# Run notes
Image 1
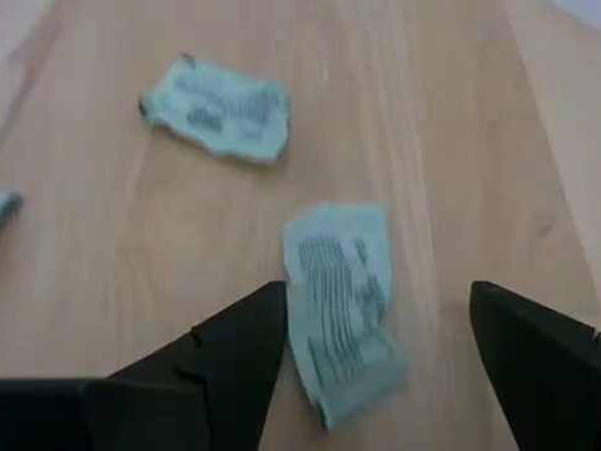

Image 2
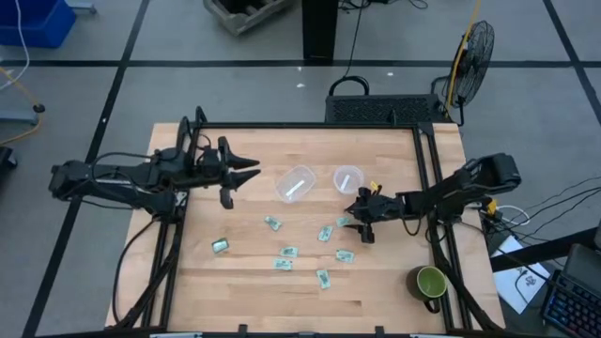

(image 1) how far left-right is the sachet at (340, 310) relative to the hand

For the sachet at (340, 310): 0.9 cm left.

